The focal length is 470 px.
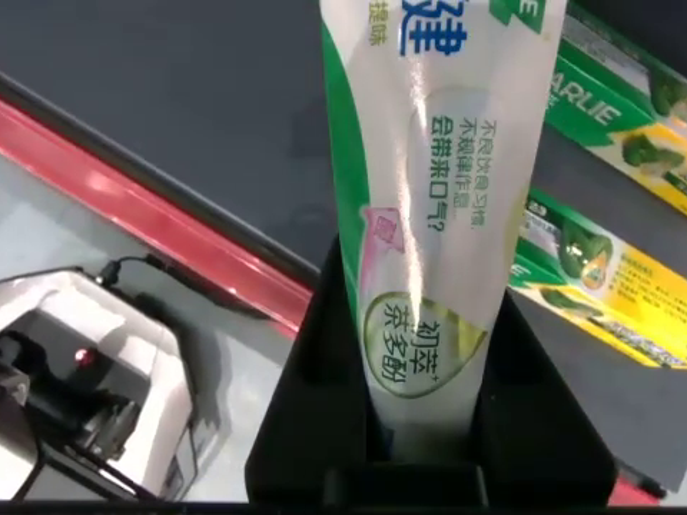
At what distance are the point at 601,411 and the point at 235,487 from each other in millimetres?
991

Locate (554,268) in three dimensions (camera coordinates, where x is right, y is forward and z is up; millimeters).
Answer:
(90, 194, -5)

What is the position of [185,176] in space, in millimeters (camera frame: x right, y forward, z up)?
(-78, 237, 40)

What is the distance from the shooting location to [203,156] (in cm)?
23.7

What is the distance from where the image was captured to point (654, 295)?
191 mm

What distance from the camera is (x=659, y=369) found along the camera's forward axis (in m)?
0.228

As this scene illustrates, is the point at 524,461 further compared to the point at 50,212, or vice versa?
the point at 50,212

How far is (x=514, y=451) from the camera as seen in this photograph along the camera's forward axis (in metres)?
0.065

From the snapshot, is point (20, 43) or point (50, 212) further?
point (50, 212)

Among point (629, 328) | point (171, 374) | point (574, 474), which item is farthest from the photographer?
point (171, 374)

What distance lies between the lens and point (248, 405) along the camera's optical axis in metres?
1.050

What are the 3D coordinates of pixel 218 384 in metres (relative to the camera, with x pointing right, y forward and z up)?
(-0.274, 1.049, -0.279)

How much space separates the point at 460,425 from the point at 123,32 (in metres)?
0.265

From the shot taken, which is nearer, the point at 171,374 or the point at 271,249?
the point at 271,249

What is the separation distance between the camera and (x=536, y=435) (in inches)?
2.64

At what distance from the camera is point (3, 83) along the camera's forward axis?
9.58 inches

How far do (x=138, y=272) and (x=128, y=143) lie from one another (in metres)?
0.899

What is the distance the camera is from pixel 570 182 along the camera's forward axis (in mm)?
242

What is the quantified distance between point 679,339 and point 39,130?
0.313m

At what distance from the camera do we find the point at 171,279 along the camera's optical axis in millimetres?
1069

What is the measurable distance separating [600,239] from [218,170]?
0.594 feet

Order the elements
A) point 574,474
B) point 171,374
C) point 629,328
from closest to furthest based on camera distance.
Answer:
point 574,474
point 629,328
point 171,374

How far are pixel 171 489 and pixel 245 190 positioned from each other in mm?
892
